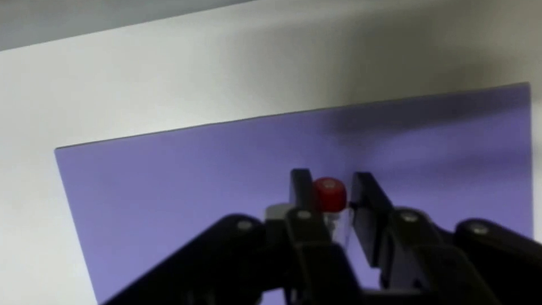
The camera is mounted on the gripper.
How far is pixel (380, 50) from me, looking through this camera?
21.5 centimeters.

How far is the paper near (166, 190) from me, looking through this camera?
23.9 centimeters.

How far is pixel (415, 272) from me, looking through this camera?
10.1 centimeters.

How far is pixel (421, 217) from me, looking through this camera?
12.9 centimeters.

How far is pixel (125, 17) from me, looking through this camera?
21.5 centimeters.

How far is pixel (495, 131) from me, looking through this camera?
22.4 centimeters.

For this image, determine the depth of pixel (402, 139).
22.7 centimeters.

